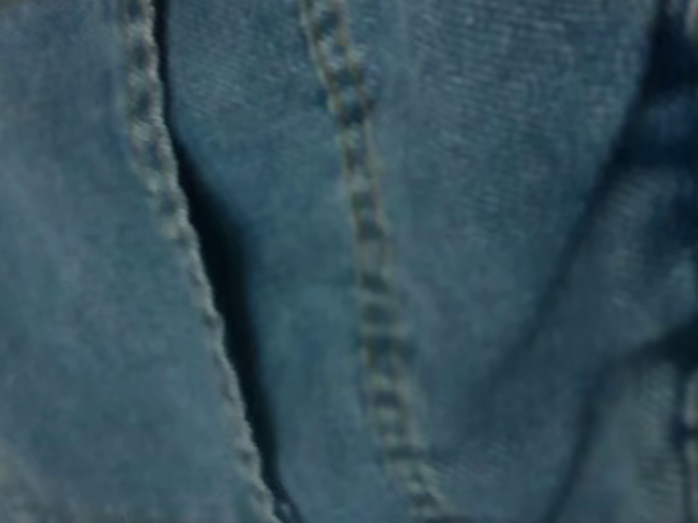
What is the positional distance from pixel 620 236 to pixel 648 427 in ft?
0.07

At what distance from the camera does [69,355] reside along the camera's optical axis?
0.807 feet

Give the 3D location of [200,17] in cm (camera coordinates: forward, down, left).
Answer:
(18.5, -3.6, 2.2)

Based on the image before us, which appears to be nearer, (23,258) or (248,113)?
(248,113)

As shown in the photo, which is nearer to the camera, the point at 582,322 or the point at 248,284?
the point at 582,322

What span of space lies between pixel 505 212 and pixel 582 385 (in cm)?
2.3

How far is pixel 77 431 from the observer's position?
254mm

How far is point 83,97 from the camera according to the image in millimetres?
213

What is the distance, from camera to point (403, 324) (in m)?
0.17

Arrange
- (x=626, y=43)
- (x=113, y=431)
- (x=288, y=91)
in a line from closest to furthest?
(x=626, y=43) < (x=288, y=91) < (x=113, y=431)

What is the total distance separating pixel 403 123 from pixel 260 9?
31 mm

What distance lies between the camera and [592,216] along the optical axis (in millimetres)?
139

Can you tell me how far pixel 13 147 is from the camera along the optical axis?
237mm

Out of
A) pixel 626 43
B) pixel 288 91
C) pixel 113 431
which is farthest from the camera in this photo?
pixel 113 431

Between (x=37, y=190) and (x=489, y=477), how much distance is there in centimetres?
11.4

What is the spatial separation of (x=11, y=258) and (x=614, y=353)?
15.0 cm

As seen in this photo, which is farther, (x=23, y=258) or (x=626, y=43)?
(x=23, y=258)

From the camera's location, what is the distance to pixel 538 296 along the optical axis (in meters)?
0.15

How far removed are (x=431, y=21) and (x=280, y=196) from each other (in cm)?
4.3

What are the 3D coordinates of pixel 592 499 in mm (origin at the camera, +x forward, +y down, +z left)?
(148, 29, -29)

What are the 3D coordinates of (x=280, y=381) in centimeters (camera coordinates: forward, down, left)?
(19.8, 1.9, 1.1)

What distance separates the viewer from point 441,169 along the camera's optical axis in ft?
0.51

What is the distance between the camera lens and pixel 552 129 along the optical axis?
0.14 meters
